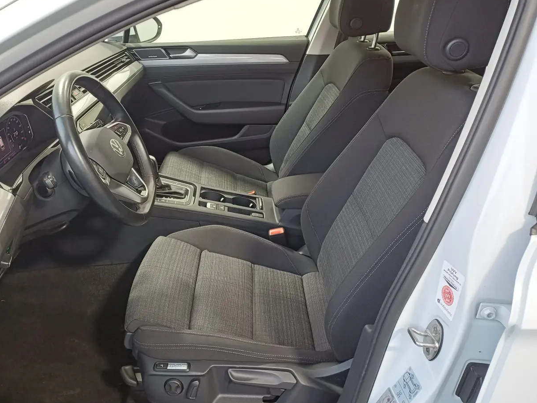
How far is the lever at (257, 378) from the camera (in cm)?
97.5
